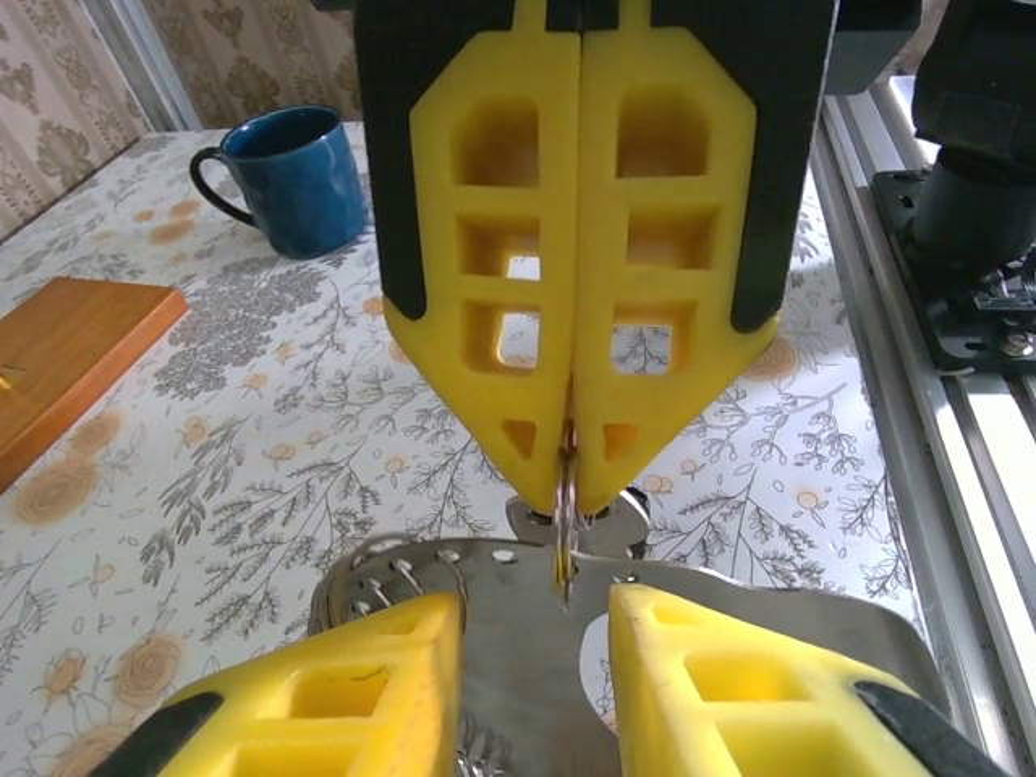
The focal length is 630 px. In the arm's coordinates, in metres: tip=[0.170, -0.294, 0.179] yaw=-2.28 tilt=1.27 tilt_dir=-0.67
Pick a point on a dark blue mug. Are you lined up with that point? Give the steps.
Dark blue mug: at (288, 161)
Going straight down, the gripper lands: below the image
Error right in the image ≈ -0.171 m
Error up in the image ≈ 0.370 m
Image right, in the arm's axes = (cos(yaw), sin(yaw)) = (cos(-2.28), sin(-2.28)) = (-0.651, -0.759)
Image up, in the arm's axes = (-sin(yaw), cos(yaw)) = (0.759, -0.651)
Move = error right × image right + error up × image up = -0.171 × (-0.651, -0.759) + 0.370 × (0.759, -0.651) = (0.392, -0.111) m
New position = tip + move = (0.170, -0.294) + (0.392, -0.111) = (0.562, -0.405) m
Distance to move = √(0.392² + (-0.111)²) = 0.407 m
Lined up (within 0.02 m)? 0.407 ≥ 0.02, so no
